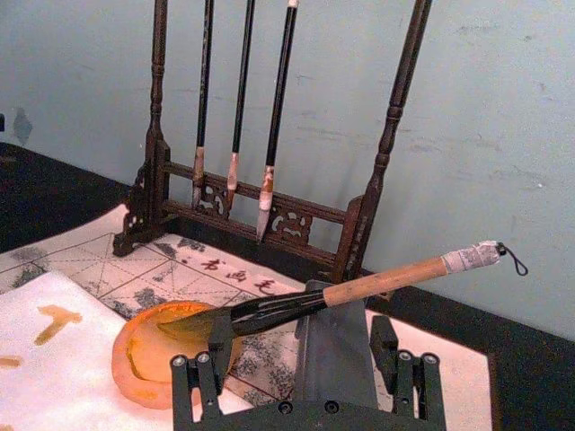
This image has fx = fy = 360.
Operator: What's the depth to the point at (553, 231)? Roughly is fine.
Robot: roughly 0.36 metres
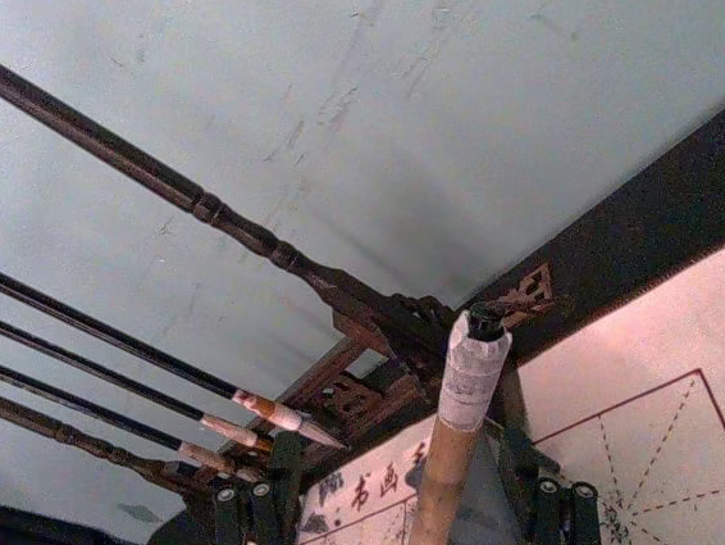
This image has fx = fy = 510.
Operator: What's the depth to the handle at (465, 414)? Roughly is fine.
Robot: roughly 0.13 metres
